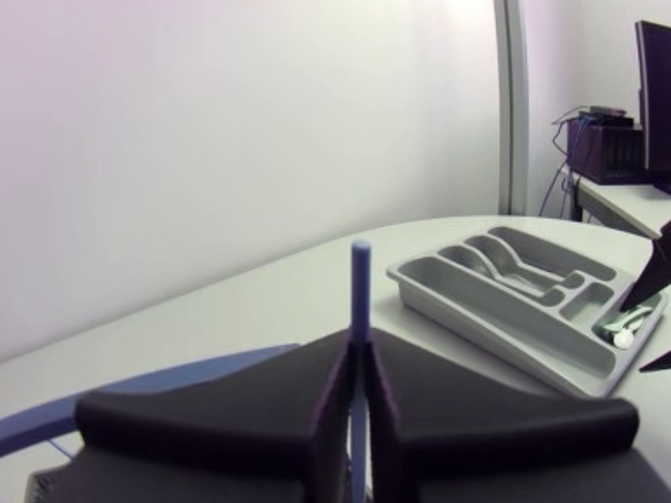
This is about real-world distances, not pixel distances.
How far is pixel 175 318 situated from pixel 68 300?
21.2 centimetres

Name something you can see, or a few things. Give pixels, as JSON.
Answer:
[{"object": "slim blue utensil handle", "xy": [363, 285]}]

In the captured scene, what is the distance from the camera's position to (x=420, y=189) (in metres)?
1.034

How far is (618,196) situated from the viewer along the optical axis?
3.165ft

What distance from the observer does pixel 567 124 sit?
1.193 m

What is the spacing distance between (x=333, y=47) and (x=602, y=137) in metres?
0.892

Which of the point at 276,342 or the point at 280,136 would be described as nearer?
the point at 276,342

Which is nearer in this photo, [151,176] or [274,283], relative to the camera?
[151,176]

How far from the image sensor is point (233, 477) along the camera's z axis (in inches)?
1.57

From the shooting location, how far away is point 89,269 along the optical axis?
59.4cm

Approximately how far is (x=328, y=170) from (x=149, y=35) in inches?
18.49

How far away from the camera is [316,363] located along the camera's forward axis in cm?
7.4

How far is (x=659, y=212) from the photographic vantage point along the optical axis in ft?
2.670

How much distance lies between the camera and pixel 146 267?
0.661 meters

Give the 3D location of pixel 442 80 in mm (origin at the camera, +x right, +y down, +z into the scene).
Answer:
(292, -470, 980)

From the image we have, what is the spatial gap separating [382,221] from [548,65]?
112.4cm

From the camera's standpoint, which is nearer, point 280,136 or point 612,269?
point 612,269

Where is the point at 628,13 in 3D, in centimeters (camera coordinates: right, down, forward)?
(145.2, -119.3, 128.3)
